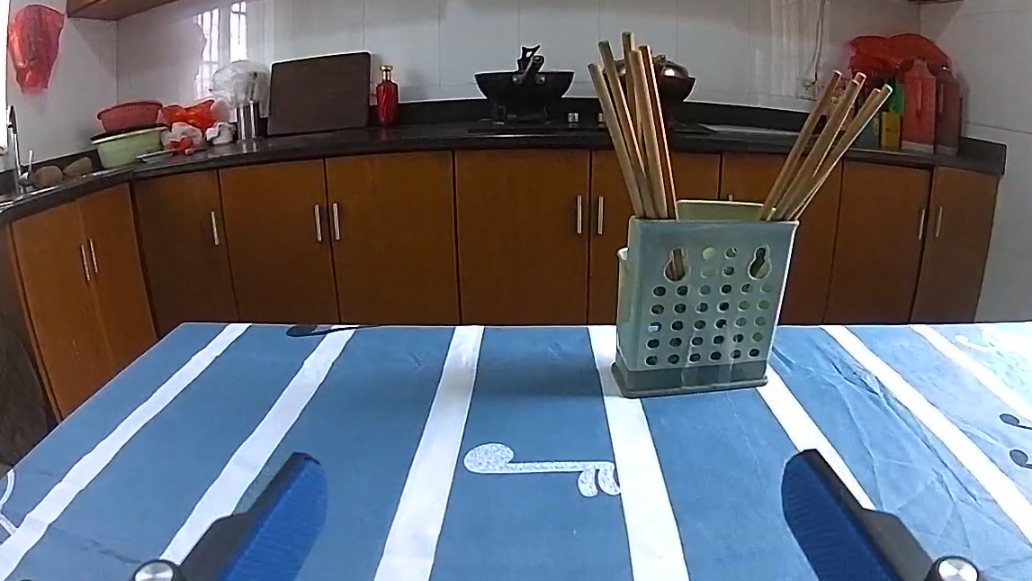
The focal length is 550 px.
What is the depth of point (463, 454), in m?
0.355
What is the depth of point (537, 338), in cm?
52.9
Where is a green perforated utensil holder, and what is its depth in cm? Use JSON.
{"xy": [701, 276], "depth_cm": 39.7}
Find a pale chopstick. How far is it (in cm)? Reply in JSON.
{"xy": [875, 102], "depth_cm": 31.5}
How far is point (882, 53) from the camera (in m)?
1.736
